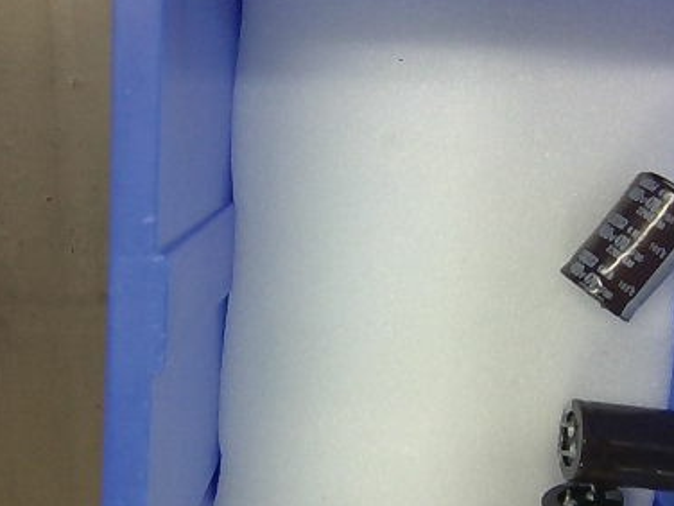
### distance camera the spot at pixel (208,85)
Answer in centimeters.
~25.6 cm

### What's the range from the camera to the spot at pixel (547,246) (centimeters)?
~31.6 cm

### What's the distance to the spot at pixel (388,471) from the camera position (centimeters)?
~33.8 cm

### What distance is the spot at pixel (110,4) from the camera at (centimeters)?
~32.4 cm

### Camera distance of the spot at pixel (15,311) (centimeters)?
~34.4 cm

